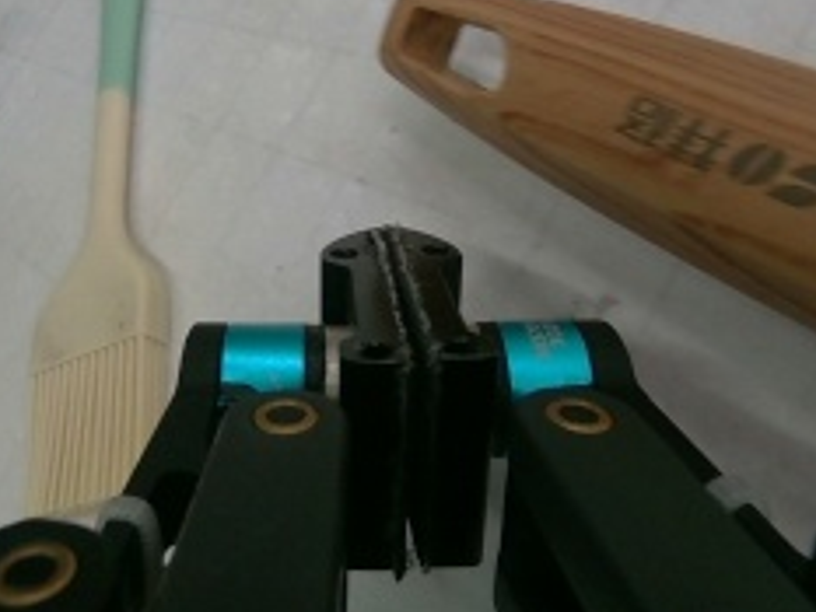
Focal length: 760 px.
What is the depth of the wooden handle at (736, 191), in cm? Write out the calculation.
Actual span: about 2.3 cm
Edge pixels: (699, 264), (800, 68)
Span in pixels = sqrt((800 - 699)^2 + (264 - 68)^2) = 220 px
Distance = focal length * actual span / span in pixels = 760 * 2.3 / 220 = 7.9 cm
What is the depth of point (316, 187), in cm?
14.0
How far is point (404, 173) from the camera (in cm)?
13.0
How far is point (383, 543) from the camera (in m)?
0.08
